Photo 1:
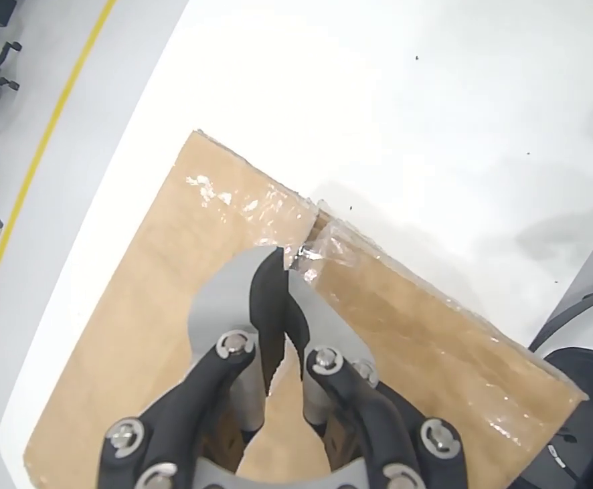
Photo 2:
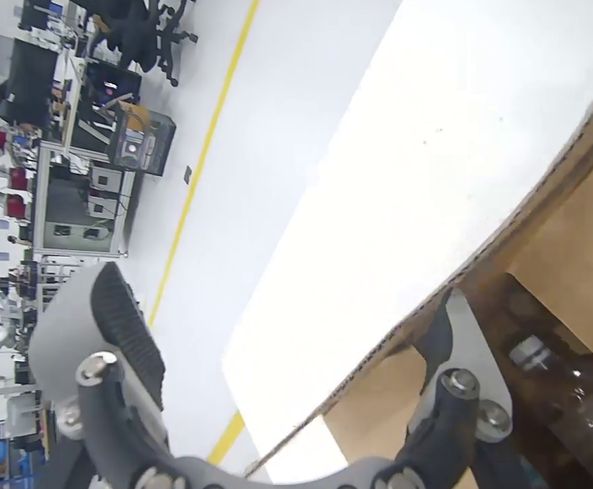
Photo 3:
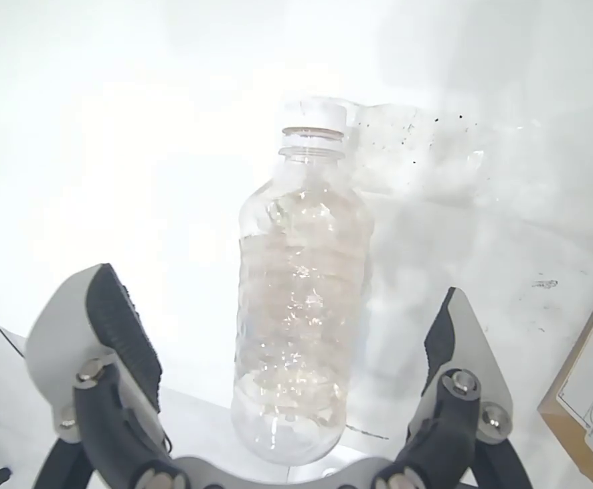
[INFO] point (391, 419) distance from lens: 21 cm.
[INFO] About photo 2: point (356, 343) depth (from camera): 46 cm.
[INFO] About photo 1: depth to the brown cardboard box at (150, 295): 21 cm.
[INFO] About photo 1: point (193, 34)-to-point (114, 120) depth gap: 113 cm.
